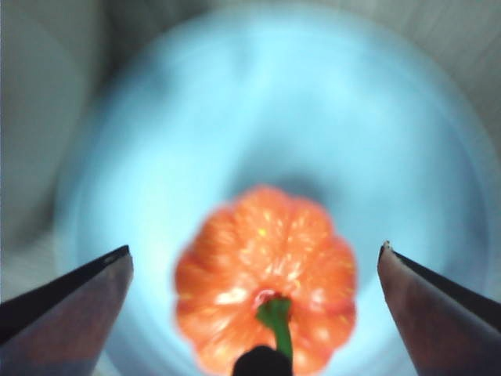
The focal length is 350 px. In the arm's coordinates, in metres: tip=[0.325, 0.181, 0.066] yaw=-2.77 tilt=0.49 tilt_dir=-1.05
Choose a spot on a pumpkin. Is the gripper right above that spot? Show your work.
Pumpkin: pixel (265, 279)
Where the gripper would land: (256, 255)
Gap right in the image ≈ 0.004 m
Gap up in the image ≈ -0.009 m
Image right, in the arm's axes = (cos(yaw), sin(yaw)) = (cos(-2.77), sin(-2.77)) = (-0.932, -0.363)
Image up, in the arm's axes = (-sin(yaw), cos(yaw)) = (0.363, -0.932)
Move = gap right · image right + gap up · image up = 0.004 · (-0.932, -0.363) + (-0.009) · (0.363, -0.932) = (-0.007, 0.007) m
New position = tip + move = (0.325, 0.181) + (-0.007, 0.007) = (0.318, 0.188) m
Length of the move = √((-0.007)² + 0.007²) = 0.010 m
Lined up (within 0.02 m)? 0.010 < 0.02, so yes
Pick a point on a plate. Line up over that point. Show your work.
Plate: pixel (313, 140)
Where the gripper would land: (256, 255)
Gap right in the image ≈ 0.027 m
Gap up in the image ≈ 0.057 m
Image right, in the arm's axes = (cos(yaw), sin(yaw)) = (cos(-2.77), sin(-2.77)) = (-0.932, -0.363)
Image up, in the arm's axes = (-sin(yaw), cos(yaw)) = (0.363, -0.932)
Move = gap right · image right + gap up · image up = 0.027 · (-0.932, -0.363) + 0.057 · (0.363, -0.932) = (-0.004, -0.063) m
New position = tip + move = (0.325, 0.181) + (-0.004, -0.063) = (0.321, 0.118) m
Length of the move = √((-0.004)² + (-0.063)²) = 0.063 m
Lined up to begin with (within 0.02 m)? 0.063 ≥ 0.02, so no
